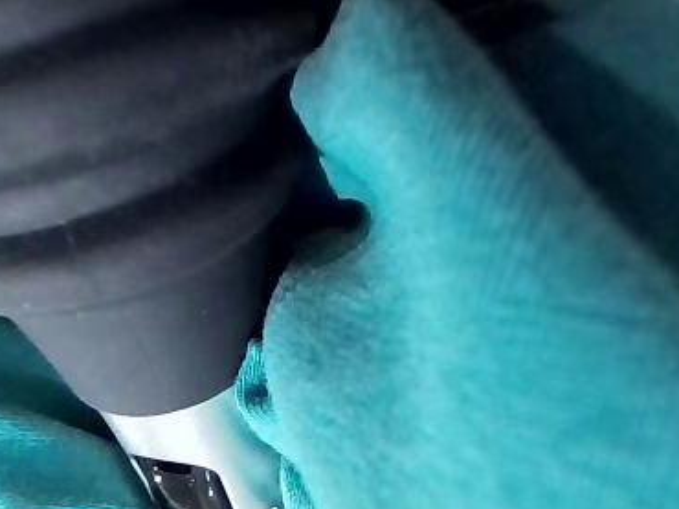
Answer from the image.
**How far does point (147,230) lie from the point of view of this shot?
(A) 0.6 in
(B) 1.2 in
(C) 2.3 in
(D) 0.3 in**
C

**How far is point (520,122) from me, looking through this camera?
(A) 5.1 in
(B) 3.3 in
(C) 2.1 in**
C

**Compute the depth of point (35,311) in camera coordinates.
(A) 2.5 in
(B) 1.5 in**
A

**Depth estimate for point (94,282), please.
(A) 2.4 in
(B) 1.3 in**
A

